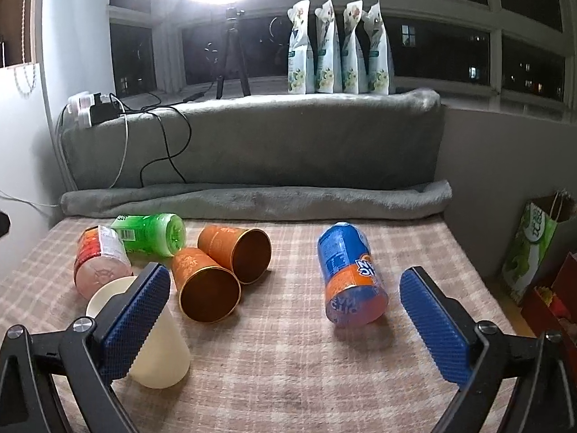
Input: Taking depth into account, what's the distance between the cream paper cup near (158, 347) and the green can near (149, 234)?
A) 100 mm B) 209 mm
Output: B)
Input: What's the distance from my viewpoint to the green can?
A) 197 mm B) 359 mm
Output: B)
Input: Set the gripper width for the grey cushion: how wide is it?
A) 314 mm B) 93 mm C) 139 mm D) 209 mm
Output: D)
Input: If I'm looking through this camera, how far away is the plaid blanket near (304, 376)?
A) 97 mm B) 209 mm
Output: B)
Input: At what distance from the camera does the cream paper cup appear?
A) 378 mm B) 180 mm C) 86 mm D) 790 mm
Output: B)
